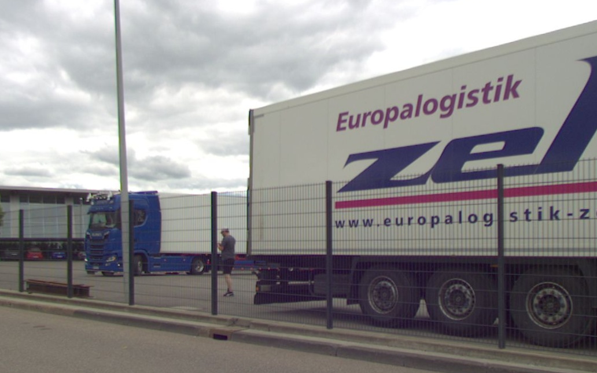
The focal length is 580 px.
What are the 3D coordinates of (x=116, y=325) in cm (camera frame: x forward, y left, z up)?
(1057, 340, -253)

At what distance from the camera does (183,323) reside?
9722 millimetres

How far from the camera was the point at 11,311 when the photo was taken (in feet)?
43.1

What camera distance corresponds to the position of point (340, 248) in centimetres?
979

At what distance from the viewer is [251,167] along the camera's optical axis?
11.5 metres

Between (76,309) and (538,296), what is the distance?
9.22 m

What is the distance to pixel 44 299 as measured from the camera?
13395mm

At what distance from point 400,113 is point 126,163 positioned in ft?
21.3

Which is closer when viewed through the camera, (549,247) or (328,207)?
(549,247)

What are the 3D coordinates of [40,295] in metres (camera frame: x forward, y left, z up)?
(14.01, 6.40, -2.62)

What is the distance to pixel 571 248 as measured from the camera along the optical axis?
724 cm

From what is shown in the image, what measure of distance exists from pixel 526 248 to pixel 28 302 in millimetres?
11505

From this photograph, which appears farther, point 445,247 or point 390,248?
point 390,248

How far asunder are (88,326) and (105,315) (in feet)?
1.86

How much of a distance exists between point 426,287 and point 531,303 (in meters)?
1.87

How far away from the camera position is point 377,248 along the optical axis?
365 inches

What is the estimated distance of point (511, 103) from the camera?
26.1ft

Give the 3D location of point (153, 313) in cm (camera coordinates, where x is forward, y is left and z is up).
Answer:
(1062, 271, -230)

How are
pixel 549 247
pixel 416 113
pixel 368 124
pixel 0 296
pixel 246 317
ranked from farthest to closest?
pixel 0 296
pixel 246 317
pixel 368 124
pixel 416 113
pixel 549 247

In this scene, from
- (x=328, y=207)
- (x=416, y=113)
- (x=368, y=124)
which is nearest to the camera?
(x=328, y=207)

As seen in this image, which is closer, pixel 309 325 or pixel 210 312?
pixel 309 325

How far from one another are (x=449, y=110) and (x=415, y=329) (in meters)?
3.26

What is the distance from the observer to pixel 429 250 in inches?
339
